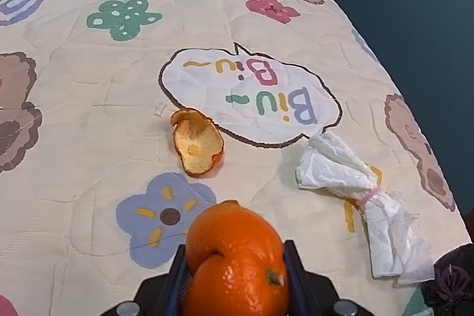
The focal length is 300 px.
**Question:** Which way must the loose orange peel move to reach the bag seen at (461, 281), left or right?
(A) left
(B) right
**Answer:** B

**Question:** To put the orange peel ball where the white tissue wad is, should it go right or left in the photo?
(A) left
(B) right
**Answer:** B

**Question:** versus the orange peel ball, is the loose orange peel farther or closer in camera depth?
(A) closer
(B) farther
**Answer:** B

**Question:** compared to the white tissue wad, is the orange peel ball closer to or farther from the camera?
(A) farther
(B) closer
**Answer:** B

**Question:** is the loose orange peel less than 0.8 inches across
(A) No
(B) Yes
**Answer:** A

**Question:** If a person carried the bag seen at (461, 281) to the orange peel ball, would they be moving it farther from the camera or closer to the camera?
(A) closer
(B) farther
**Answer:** A

